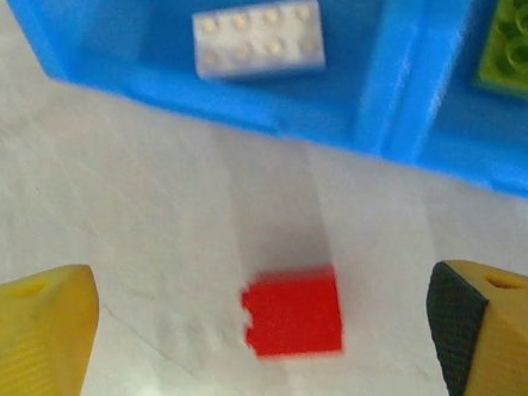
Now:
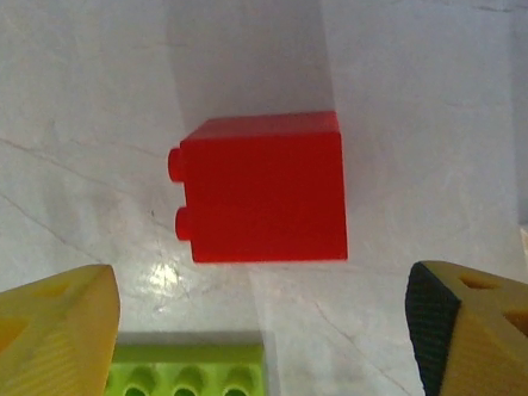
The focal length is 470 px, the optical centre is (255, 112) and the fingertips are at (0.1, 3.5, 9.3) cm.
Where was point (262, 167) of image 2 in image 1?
[293, 299]
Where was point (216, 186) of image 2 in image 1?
[267, 311]
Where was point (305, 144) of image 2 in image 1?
[315, 285]
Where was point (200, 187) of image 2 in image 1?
[259, 312]
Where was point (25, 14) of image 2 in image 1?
[151, 212]
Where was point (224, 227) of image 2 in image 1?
[273, 335]
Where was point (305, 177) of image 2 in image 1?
[317, 302]
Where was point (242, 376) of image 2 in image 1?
out of view
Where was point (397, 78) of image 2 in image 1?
[368, 244]
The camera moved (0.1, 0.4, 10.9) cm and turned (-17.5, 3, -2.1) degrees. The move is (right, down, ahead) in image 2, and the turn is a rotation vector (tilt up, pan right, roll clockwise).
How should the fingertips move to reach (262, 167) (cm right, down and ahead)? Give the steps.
In image 1: (293, 299)
Lens distortion: small, but the point shifts too little to triangulate reliably
Estimated depth ≈ 11.0 cm
Right of the camera = (x − centre x) × depth ÷ focal length = (262 − 255) × 11.0 ÷ 470 = 0.2 cm
Down from the camera = (y − centre y) × depth ÷ focal length = (167 − 112) × 11.0 ÷ 470 = 1.3 cm
Offset = (right, down, depth) − fingertips = (0.2, 1.3, 11.0) − (0.1, 3.5, 9.3) = (0.1, -2.2, 1.7) cm
Between the fingers? no
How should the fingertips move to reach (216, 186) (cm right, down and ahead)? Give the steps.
In image 1: (267, 311)
Lens distortion: small
Without the rotation = (267, 311) rotated by (17.5, -3, 2.1) degrees = (238, 157)
Parallax in y = 157 − 186 = -29 px
Pixels from centre = 157 − 112 = 45 px
Depth = (focal length × move down − pixels from centre × move ahead) ÷ parallax = (470 × 0.4 − 45 × 10.9) ÷ (-29) = (188 − 490.5) ÷ (-29) = -302.5 ÷ (-29) = 10.4 cm
Right of the camera = (x − centre x) × depth ÷ focal length = (216 − 255) × 10.4 ÷ 470 = -0.9 cm
Down from the camera = (y − centre y) × depth ÷ focal length = (186 − 112) × 10.4 ÷ 470 = 1.6 cm
Offset = (right, down, depth) − fingertips = (-0.9, 1.6, 10.4) − (0.1, 3.5, 9.3) = (-1.0, -1.9, 1.1) cm
Between the fingers? no
